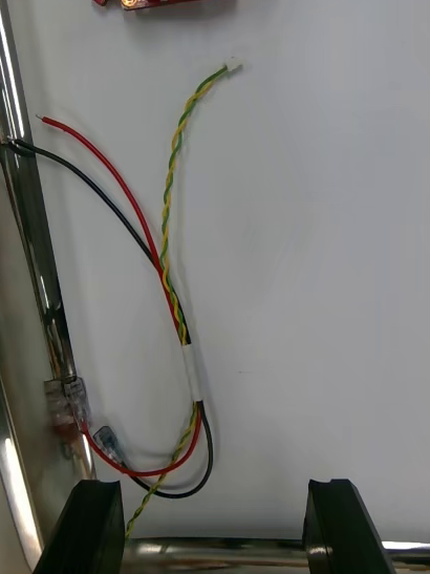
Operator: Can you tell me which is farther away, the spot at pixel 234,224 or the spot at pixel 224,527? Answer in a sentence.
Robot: Of the spot at pixel 234,224 and the spot at pixel 224,527, the one farther from the camera is the spot at pixel 224,527.
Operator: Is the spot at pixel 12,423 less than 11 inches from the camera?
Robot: Yes
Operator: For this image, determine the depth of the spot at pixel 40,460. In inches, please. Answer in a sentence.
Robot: Relative to the camera, the spot at pixel 40,460 sits at a depth of 6.5 inches.
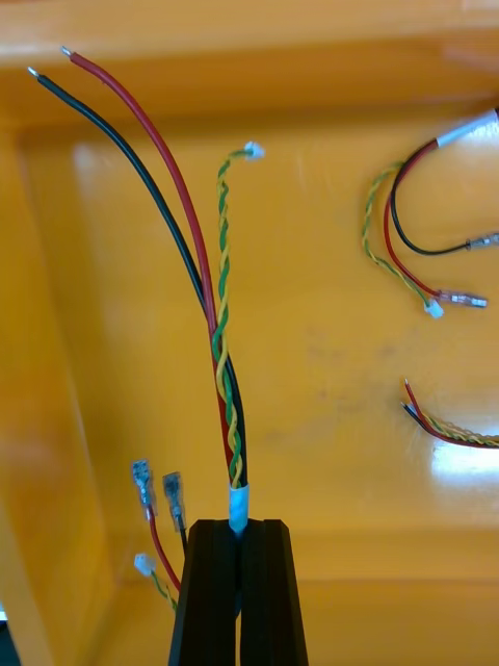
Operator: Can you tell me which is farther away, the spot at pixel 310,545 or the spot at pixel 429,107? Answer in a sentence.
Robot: Of the spot at pixel 310,545 and the spot at pixel 429,107, the one farther from the camera is the spot at pixel 310,545.
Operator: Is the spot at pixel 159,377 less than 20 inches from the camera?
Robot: Yes
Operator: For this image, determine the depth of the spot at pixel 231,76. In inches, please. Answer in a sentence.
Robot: Relative to the camera, the spot at pixel 231,76 sits at a depth of 5.0 inches.
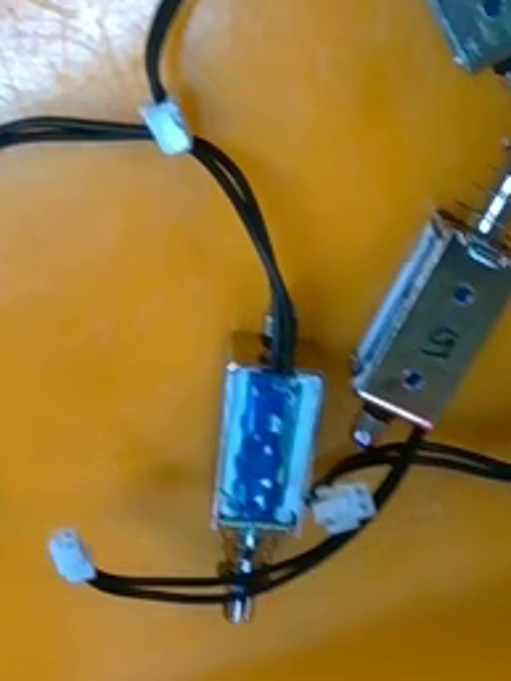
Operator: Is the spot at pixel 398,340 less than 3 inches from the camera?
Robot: No
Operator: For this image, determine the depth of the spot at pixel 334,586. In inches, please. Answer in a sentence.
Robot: Relative to the camera, the spot at pixel 334,586 sits at a depth of 7.4 inches.
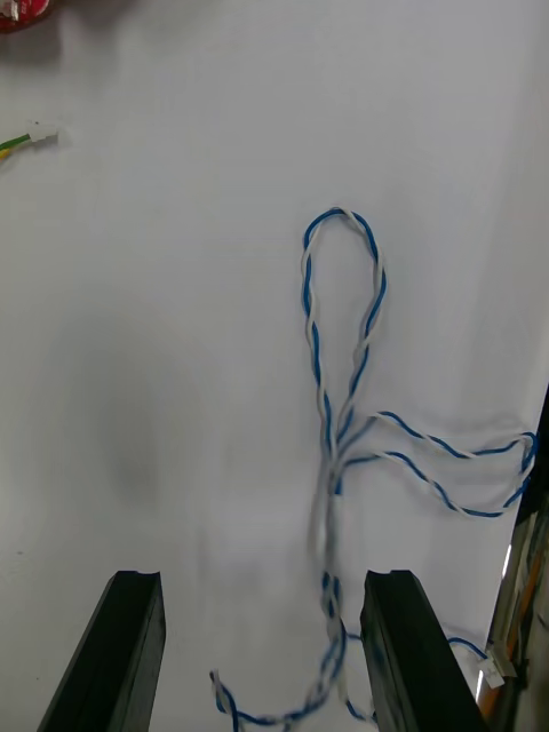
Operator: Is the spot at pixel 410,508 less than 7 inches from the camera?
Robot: Yes
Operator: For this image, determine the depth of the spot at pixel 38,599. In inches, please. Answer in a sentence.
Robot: Relative to the camera, the spot at pixel 38,599 sits at a depth of 5.1 inches.
